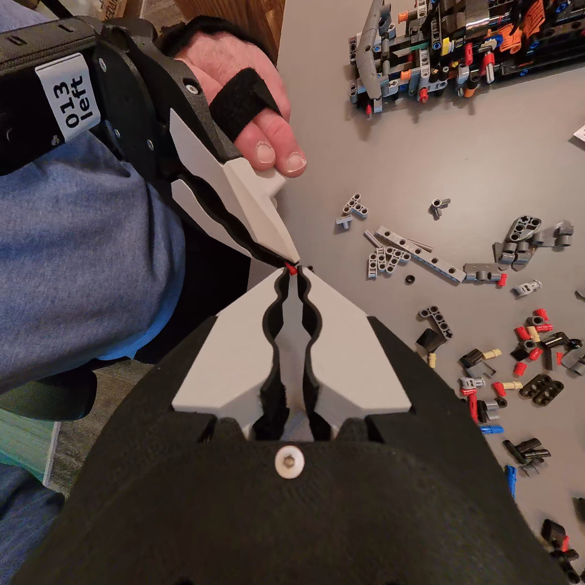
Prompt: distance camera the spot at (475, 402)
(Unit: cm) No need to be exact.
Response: Around 20 cm.

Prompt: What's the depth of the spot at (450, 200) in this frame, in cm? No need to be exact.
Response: Around 23 cm.

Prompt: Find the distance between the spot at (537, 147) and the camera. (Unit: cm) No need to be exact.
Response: Around 21 cm.

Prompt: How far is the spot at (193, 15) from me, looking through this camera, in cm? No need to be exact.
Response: Around 52 cm.

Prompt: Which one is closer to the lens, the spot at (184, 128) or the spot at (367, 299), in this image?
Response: The spot at (184, 128).

